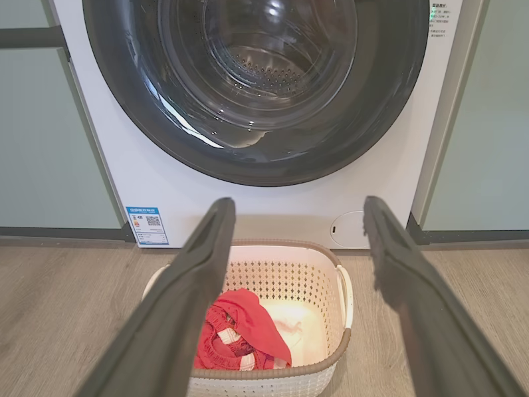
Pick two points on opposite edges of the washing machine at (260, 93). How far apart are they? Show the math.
Physical size ≈ 58.8 cm
Endpoints: (81, 93), (438, 93)
Size in pixels = 438 - 81 = 357 px
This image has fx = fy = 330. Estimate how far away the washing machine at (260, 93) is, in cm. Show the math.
Depth = focal length · physical size / size in pixels = 330 · 58.8 / 357 = 54.4 cm
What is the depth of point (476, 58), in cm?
51.2
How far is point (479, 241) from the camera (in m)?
0.75
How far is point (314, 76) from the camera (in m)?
0.54
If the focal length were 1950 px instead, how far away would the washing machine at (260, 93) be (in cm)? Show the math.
Depth = focal length · physical size / size in pixels = 1950 · 58.8 / 357 = 321.2 cm
